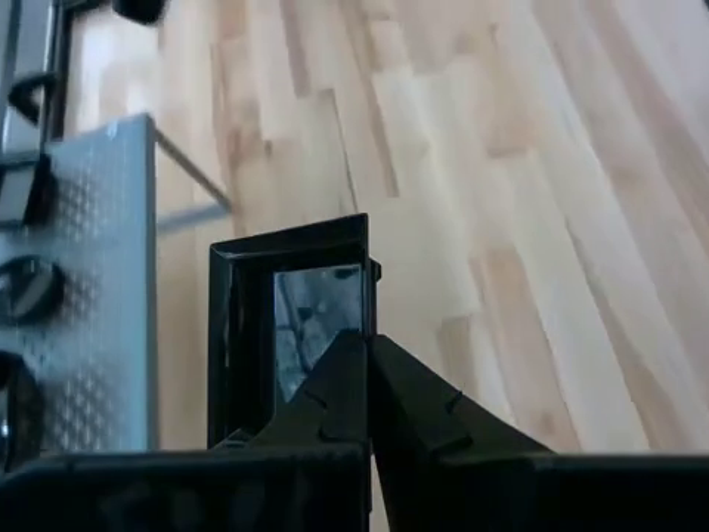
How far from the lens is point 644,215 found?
413mm

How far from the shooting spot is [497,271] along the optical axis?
0.424 meters

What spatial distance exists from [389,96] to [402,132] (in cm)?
4.9

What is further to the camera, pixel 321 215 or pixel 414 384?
pixel 321 215

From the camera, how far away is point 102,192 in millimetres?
351

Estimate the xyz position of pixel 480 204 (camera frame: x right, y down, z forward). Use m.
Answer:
(0.115, -0.056, 0.448)

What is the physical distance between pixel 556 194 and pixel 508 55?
16.5cm

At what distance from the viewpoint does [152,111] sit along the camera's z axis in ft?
1.916

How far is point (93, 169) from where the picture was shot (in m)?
0.362

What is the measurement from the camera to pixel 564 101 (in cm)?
46.6

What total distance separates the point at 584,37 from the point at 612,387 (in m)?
0.339

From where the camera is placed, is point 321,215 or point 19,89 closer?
point 321,215

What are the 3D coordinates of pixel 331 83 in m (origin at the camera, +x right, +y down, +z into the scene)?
(-0.026, -0.204, 0.536)

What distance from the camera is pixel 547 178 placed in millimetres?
443

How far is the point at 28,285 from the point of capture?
0.319 meters

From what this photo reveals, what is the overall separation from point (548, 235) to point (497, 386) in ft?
0.455

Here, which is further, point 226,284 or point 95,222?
point 95,222
